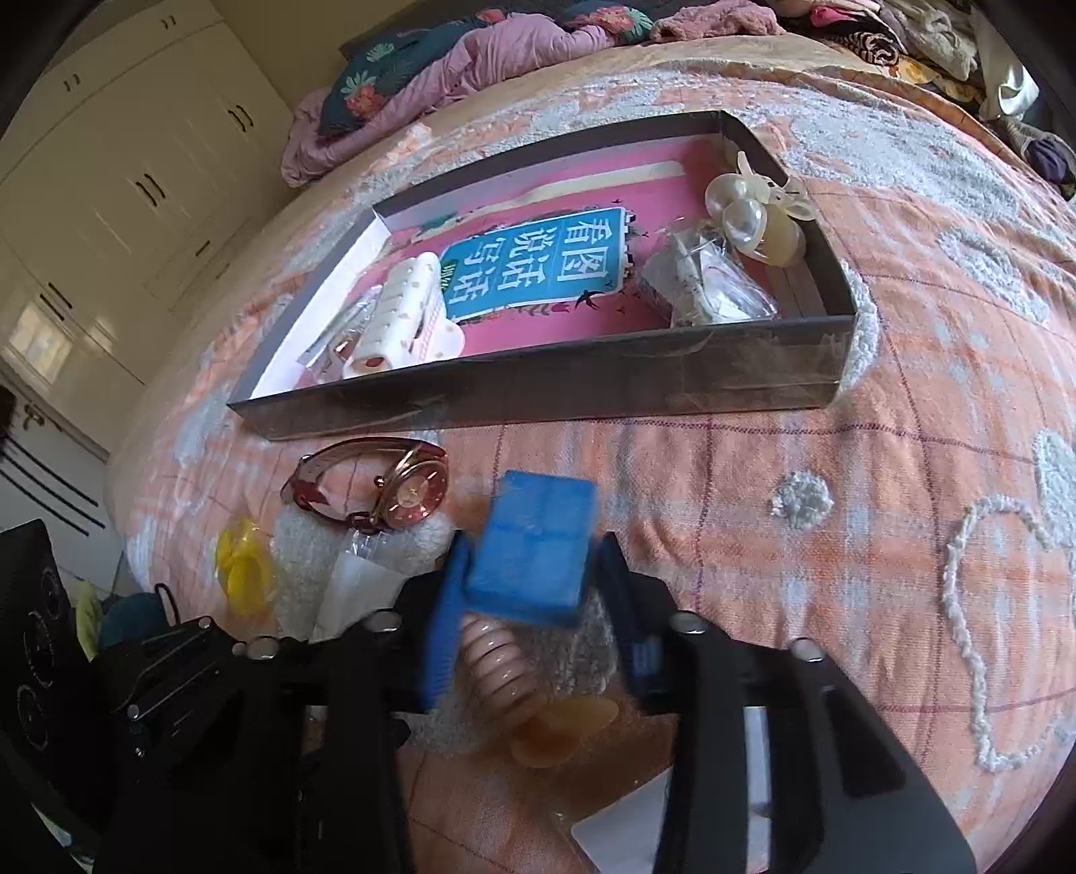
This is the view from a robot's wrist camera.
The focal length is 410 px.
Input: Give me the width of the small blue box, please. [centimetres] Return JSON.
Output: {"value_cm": 3.0}
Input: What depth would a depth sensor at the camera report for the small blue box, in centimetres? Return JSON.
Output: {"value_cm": 10.8}
